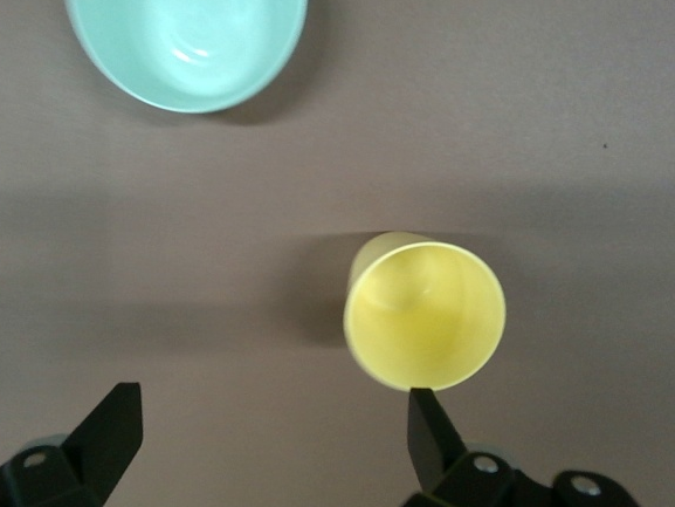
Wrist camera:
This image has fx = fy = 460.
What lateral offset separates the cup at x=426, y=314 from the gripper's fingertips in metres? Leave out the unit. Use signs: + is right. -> 0.086
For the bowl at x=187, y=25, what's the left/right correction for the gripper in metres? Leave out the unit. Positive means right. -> -0.059
